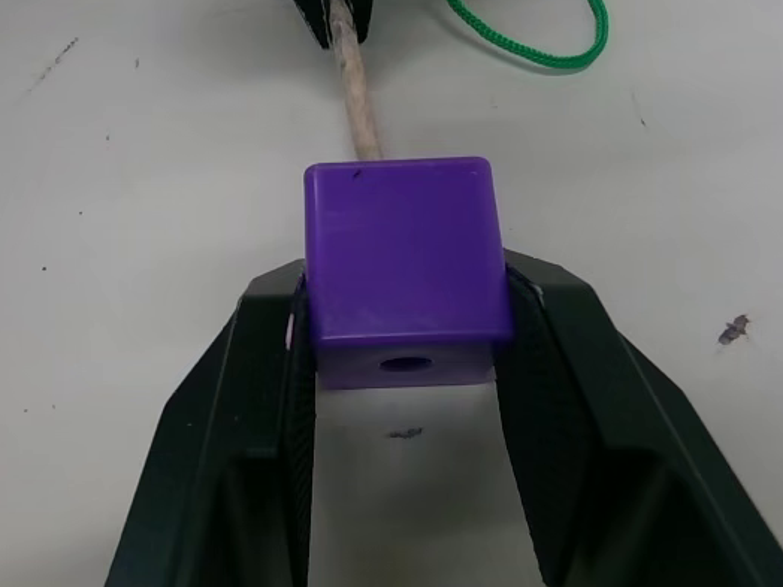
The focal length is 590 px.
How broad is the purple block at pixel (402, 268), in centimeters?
2.7 centimeters
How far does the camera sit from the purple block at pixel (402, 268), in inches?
3.2 inches
